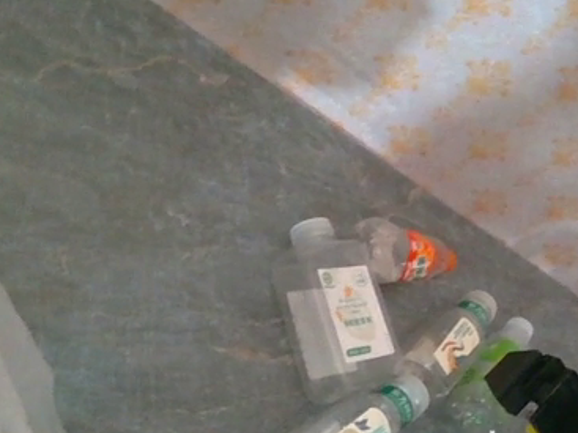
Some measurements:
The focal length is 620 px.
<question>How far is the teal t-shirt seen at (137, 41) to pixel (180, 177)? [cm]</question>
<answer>not in view</answer>
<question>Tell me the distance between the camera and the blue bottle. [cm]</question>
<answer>not in frame</answer>
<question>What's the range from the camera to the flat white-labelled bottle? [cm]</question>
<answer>52.0</answer>
